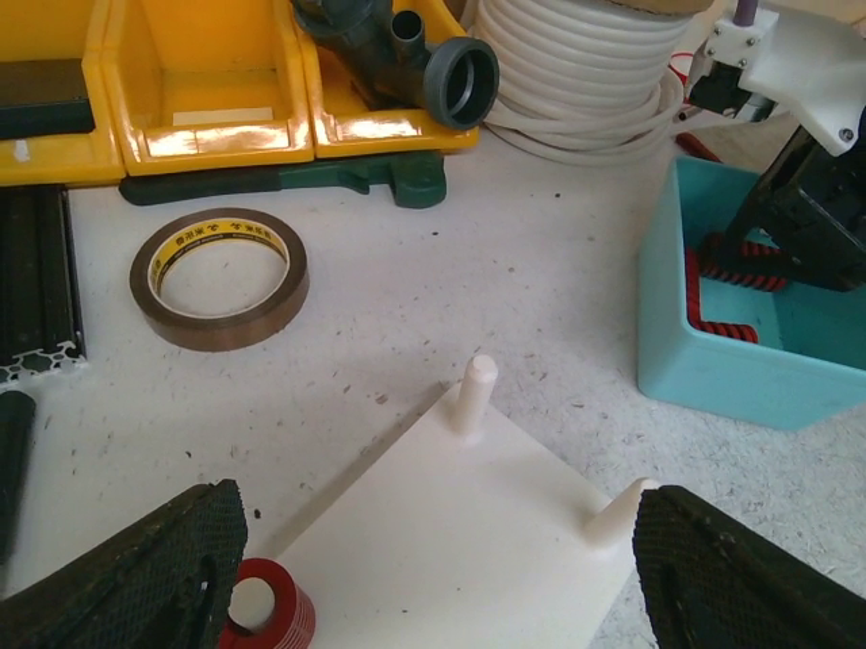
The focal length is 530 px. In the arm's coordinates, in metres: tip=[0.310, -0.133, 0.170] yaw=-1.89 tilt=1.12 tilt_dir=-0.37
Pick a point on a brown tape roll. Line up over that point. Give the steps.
Brown tape roll: pixel (238, 330)
Where the gripper would land: (411, 648)
Error right in the image ≈ -0.101 m
Error up in the image ≈ 0.144 m
Image right, in the arm's axes = (cos(yaw), sin(yaw)) = (cos(-1.89), sin(-1.89)) = (-0.314, -0.949)
Image up, in the arm's axes = (-sin(yaw), cos(yaw)) = (0.949, -0.314)
Move = error right × image right + error up × image up = -0.101 × (-0.314, -0.949) + 0.144 × (0.949, -0.314) = (0.168, 0.051) m
New position = tip + move = (0.310, -0.133) + (0.168, 0.051) = (0.478, -0.082) m
Length of the move = √(0.168² + 0.051²) = 0.176 m
Lined up before moving (within 0.02 m)? 0.176 ≥ 0.02, so no
